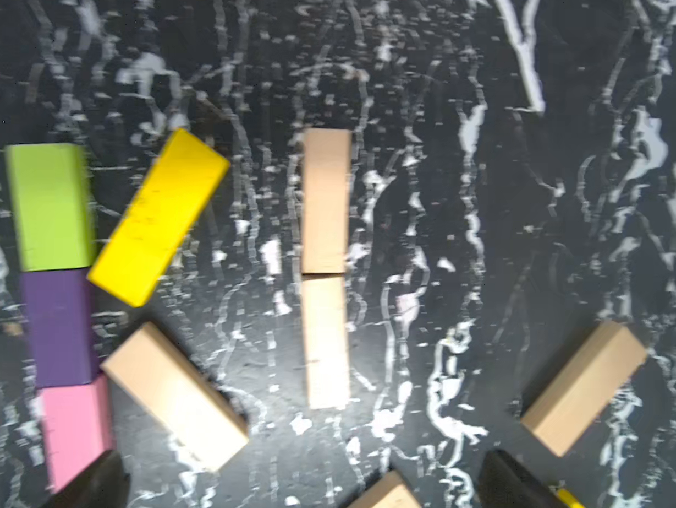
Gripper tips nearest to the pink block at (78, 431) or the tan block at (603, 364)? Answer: pink block
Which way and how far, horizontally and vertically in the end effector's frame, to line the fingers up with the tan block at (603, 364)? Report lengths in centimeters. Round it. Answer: right 20, then down 8
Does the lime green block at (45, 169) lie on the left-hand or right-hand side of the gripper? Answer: left
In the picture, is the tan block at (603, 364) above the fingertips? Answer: yes
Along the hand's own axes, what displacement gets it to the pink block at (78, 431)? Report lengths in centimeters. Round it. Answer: left 13, then down 9, then forward 8
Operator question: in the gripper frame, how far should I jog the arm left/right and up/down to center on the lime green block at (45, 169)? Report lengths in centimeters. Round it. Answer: left 13, then up 4
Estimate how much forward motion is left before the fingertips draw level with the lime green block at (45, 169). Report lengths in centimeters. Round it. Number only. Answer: 13
